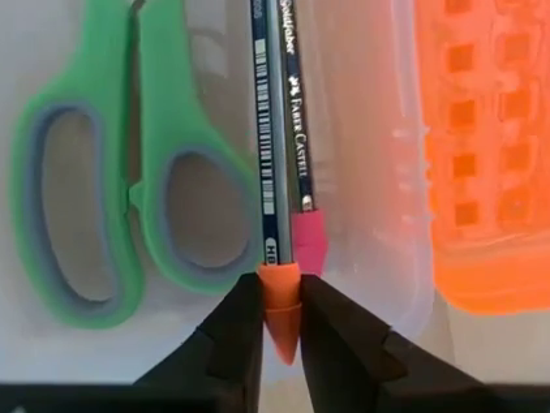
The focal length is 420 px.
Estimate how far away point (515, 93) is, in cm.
13.5
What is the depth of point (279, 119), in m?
0.095
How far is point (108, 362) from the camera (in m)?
0.145
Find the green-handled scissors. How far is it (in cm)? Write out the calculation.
Position in the image: (90, 89)
Edge pixels: (10, 185), (209, 123)
Size in the image = sqrt((209 - 10)^2 + (185 - 123)^2) = 208 px
Real size: about 6.1 cm
Depth = focal length * real size / size in the image = 420 * 6.1 / 208 = 12.3 cm
